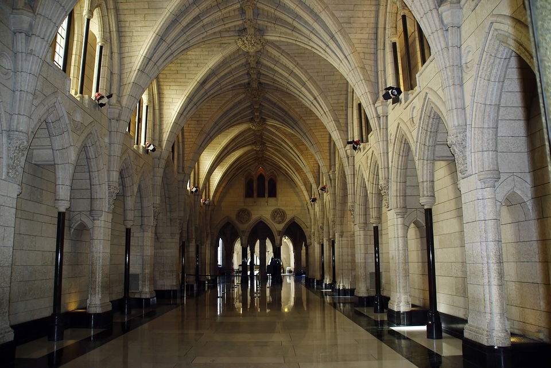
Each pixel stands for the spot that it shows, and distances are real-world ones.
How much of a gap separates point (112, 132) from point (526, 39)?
33.6ft

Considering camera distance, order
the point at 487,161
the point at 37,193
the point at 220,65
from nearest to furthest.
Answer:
the point at 487,161 < the point at 37,193 < the point at 220,65

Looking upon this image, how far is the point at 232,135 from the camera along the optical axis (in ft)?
89.8

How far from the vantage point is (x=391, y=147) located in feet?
39.5

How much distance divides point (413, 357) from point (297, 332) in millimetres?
3290

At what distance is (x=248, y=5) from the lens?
14250mm

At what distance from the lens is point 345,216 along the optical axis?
21.0 m

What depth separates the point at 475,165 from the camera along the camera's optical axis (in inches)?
281

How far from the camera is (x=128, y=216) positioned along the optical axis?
14.3 m

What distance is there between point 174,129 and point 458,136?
41.1 ft

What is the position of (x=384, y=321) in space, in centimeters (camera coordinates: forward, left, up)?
(1155, -289, -367)

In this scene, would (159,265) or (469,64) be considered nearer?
(469,64)

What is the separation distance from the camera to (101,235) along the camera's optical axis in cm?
1156

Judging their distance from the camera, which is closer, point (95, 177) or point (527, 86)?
point (527, 86)

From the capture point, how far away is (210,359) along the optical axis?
729 cm

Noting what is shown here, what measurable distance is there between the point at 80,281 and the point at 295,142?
17.2 metres

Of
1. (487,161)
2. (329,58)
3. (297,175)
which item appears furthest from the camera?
(297,175)

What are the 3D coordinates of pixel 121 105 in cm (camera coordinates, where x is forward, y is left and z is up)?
(1251, 443, 225)

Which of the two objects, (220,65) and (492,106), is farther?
(220,65)

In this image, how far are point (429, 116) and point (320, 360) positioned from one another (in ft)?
18.0

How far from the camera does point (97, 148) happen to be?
455 inches

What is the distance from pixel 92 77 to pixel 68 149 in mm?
3722

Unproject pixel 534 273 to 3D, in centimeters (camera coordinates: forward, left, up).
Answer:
(754, -448, -155)
